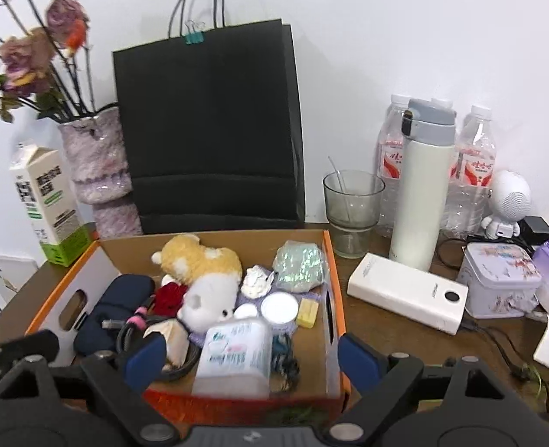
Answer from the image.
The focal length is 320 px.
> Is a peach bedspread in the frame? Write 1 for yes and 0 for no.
0
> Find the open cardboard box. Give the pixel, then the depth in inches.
332,295, 12 in
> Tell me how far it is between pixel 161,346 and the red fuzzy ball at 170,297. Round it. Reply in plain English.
Around 10 in.
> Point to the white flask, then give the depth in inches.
422,182, 14 in
